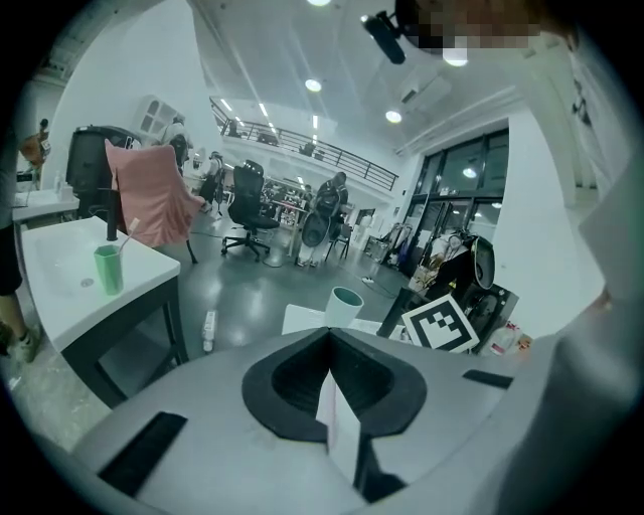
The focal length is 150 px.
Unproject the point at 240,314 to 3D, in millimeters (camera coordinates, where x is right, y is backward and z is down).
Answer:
(-570, -899, 400)

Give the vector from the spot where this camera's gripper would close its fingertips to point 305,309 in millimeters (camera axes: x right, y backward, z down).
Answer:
(-70, -323, 109)

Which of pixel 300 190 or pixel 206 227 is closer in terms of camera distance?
pixel 206 227

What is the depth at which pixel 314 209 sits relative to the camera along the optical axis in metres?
1.988

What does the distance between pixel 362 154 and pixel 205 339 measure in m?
7.123

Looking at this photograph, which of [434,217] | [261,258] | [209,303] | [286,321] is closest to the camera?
[286,321]

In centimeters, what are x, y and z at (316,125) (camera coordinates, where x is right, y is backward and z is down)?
(-41.6, -523.6, -544.8)

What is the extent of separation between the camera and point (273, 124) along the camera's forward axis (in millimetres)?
5157

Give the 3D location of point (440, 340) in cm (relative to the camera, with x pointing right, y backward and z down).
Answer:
(11.8, -12.4, 9.0)

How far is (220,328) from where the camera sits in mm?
721

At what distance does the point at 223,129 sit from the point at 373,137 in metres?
6.235

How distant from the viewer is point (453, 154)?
11.205ft

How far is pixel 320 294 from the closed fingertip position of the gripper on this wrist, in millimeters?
1514

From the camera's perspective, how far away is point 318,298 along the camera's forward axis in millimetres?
1481

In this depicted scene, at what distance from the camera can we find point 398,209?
515.6cm

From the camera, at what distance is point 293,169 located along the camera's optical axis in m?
5.789

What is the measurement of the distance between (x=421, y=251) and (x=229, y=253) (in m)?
4.462

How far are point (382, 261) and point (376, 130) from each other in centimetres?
524.7

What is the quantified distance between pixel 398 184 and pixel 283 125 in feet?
18.120

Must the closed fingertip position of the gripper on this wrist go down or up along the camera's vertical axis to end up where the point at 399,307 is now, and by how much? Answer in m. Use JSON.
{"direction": "down", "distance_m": 0.100}

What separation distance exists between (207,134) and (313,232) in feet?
12.991

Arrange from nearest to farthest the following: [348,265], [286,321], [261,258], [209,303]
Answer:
[286,321] < [209,303] < [261,258] < [348,265]

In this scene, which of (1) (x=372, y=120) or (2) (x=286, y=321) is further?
(1) (x=372, y=120)

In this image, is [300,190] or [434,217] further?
[300,190]

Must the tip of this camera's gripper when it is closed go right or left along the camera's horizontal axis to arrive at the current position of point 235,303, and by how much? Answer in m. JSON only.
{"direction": "left", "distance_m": 0.657}

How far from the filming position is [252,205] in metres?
1.833

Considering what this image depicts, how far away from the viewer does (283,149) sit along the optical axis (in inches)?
202.06
